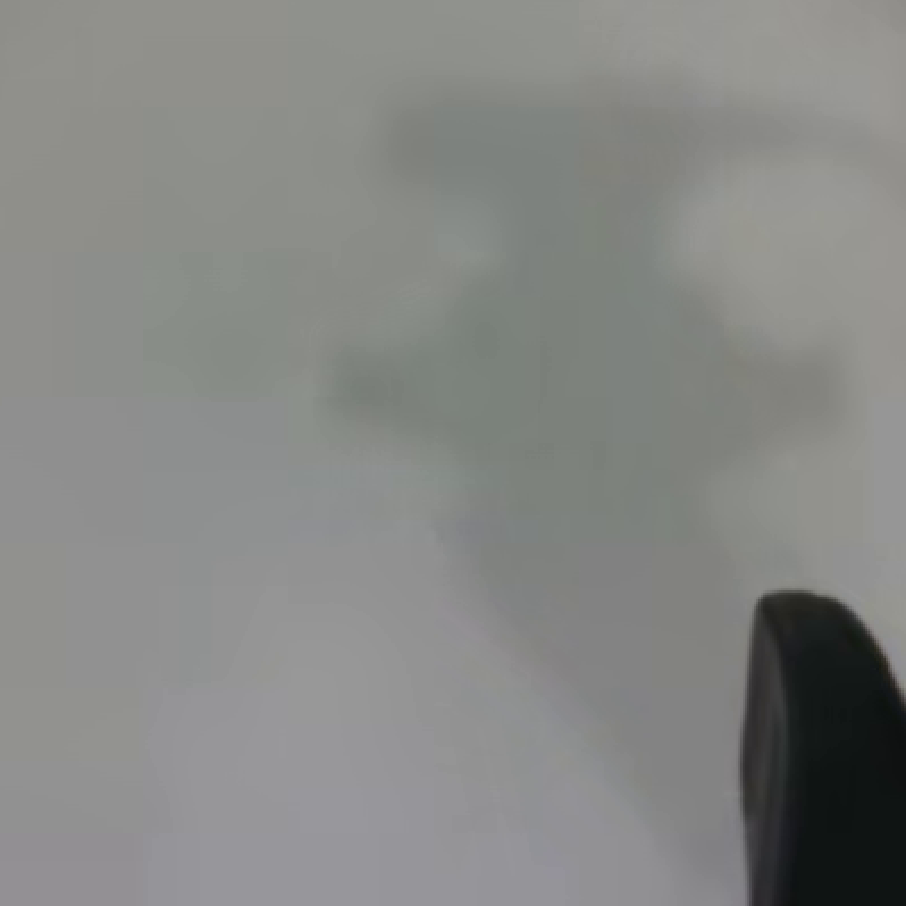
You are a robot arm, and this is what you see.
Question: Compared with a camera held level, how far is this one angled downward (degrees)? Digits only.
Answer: 75

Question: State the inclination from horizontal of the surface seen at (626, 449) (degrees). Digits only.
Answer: 0

